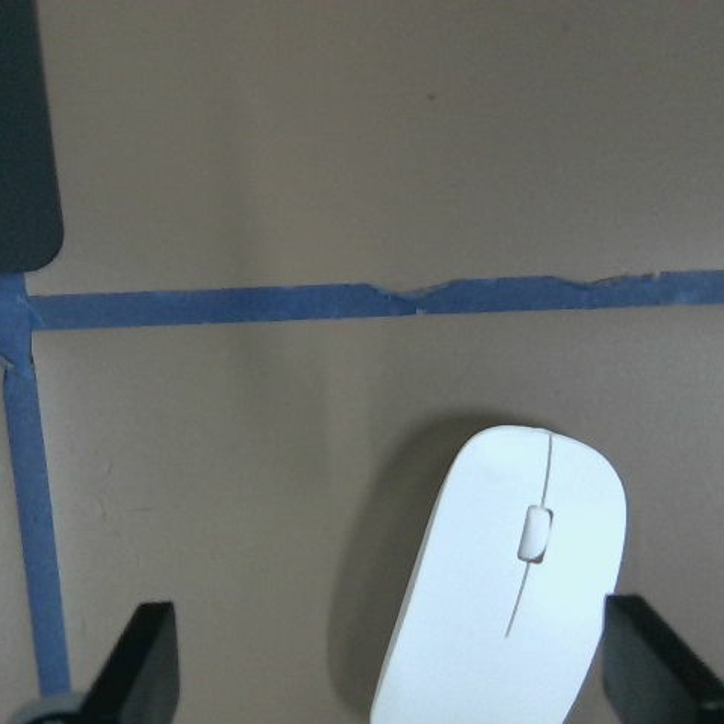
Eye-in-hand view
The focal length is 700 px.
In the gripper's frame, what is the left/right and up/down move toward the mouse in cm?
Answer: Right: 3.4 centimeters and down: 2.2 centimeters
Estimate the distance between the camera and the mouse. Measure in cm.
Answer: 19.7 centimeters
